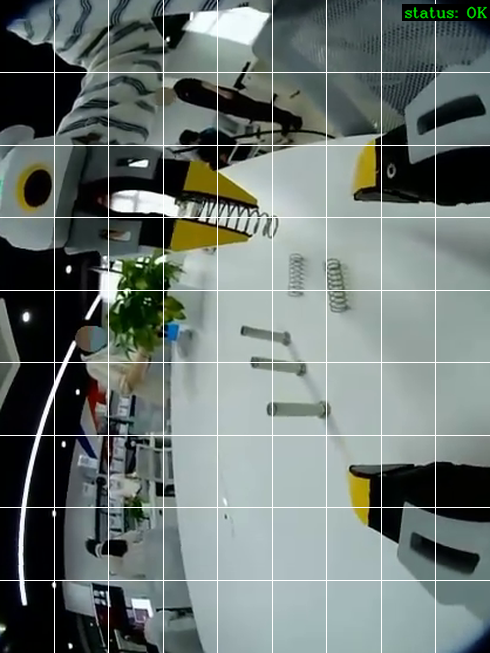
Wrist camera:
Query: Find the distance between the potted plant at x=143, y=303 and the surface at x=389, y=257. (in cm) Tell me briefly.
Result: Estimated: 71.2cm.
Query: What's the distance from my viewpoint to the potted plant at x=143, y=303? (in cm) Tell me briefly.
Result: Its depth is about 73.3cm.
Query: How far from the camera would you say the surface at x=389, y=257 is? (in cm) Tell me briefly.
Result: I'd say 16.9cm.
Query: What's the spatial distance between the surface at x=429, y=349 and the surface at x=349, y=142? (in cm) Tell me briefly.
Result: I get 25.5cm.
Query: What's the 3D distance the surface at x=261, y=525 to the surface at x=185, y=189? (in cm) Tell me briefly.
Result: It's about 37.1cm.
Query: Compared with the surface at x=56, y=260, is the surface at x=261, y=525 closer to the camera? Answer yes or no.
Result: yes
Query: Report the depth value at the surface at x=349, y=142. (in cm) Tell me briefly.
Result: Around 21.9cm.
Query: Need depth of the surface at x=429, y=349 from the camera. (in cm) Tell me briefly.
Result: Depth: 12.7cm.
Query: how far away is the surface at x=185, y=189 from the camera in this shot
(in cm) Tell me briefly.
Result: That's 12.8cm.
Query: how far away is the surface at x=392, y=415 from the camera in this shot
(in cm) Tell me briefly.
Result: Estimated at 14.4cm.
